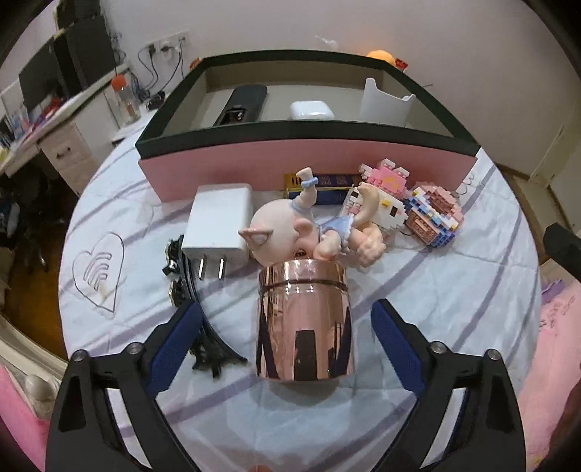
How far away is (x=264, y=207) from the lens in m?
0.123

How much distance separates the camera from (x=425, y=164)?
0.150 meters

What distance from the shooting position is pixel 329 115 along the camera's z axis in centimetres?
19.2

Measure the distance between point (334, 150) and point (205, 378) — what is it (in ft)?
0.531

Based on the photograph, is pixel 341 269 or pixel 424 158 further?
pixel 424 158

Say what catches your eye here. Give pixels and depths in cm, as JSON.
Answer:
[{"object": "black remote", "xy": [241, 103], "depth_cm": 21.3}, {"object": "white earbud case", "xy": [312, 108], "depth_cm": 19.4}, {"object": "rose-gold can", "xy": [304, 320], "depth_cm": 8.8}, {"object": "white charger", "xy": [219, 226], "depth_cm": 12.9}, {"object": "white holder", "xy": [386, 101], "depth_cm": 17.4}, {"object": "pink box", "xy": [309, 159], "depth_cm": 14.7}]

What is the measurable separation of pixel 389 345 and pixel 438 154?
0.150 m

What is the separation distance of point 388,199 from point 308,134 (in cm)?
6.5

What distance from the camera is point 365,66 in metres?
0.256

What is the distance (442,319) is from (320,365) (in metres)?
0.099

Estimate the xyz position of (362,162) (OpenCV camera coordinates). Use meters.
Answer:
(0.056, -0.056, 0.149)

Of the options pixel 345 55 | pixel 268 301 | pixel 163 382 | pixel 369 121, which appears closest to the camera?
pixel 163 382

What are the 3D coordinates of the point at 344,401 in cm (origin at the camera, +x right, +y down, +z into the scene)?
(3.2, 8.8, 9.5)

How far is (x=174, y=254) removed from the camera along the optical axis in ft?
0.430

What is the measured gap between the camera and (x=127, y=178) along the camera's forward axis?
0.179 metres

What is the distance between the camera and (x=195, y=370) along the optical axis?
0.336 feet

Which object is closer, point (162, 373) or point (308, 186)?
point (162, 373)

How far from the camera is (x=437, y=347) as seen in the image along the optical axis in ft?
0.201
